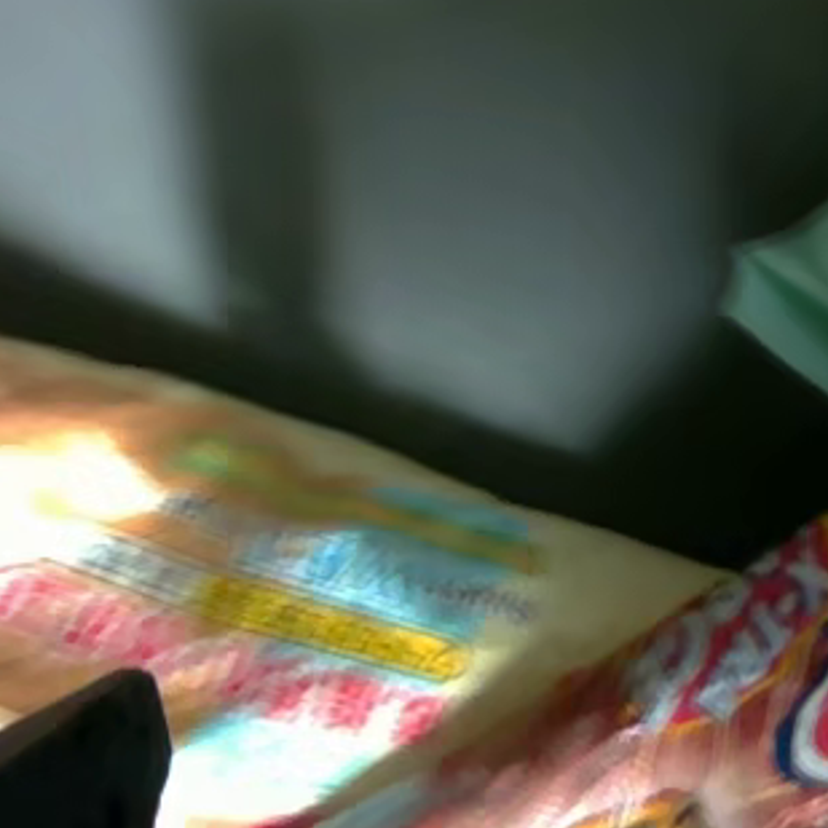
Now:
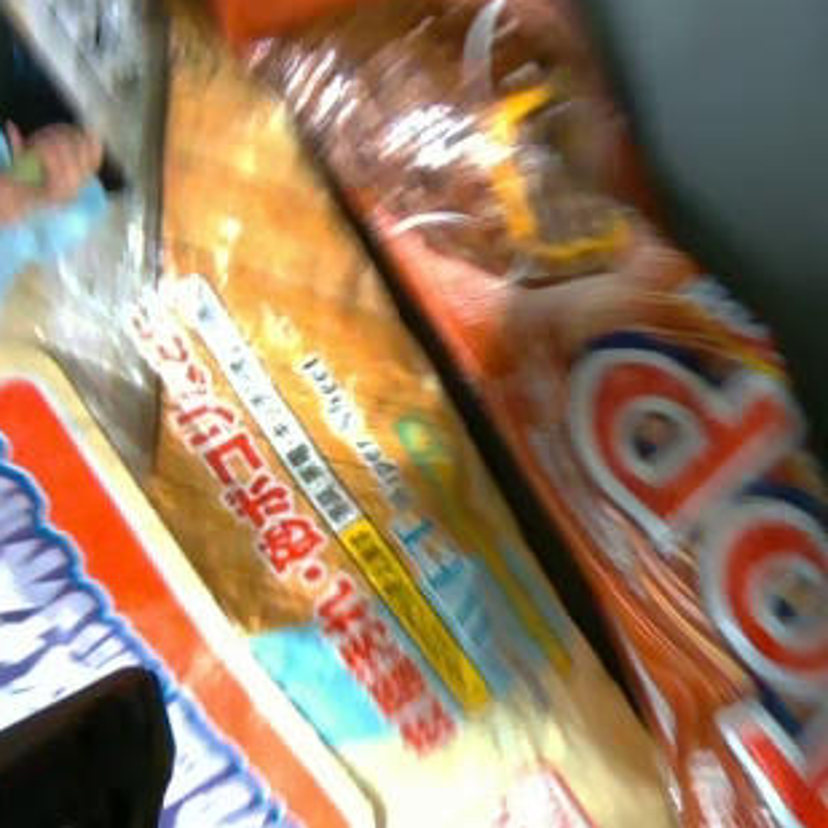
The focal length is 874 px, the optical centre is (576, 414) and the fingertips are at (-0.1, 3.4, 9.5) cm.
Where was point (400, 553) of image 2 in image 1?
[262, 580]
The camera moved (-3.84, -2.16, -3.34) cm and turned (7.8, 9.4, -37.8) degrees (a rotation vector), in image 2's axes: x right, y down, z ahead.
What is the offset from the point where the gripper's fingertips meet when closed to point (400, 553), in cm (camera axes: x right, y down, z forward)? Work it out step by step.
Same point in image 1: (262, 580)
Lens distortion: small
With the camera's turn undone = (262, 580) rotated by (-7.8, -9.4, 37.8) degrees = (9, 414)
Parallax in x = 9 − 400 = -391 px
Pixels from centre = 9 − 576 = -567 px
Depth = (focal length × move right − pixels from centre × move ahead) / parallax = (874 × (-3.84) − (-567) × (-3.34)) / (-391) = (-3356.16 − 1893.78) / (-391) = -5249.94 / (-391) = 13.4 cm
Right of the camera = (x − centre x) × depth / focal length = (400 − 576) × 13.4 / 874 = -2.7 cm
Down from the camera = (y − centre y) × depth / focal length = (553 − 414) × 13.4 / 874 = 2.1 cm
From the fingertips = (right, down, depth) − fingertips = (-2.7, 2.1, 13.4) − (-0.1, 3.4, 9.5) = (-2.6, -1.3, 3.9) cm
Would the fingertips close on that exact spot? no
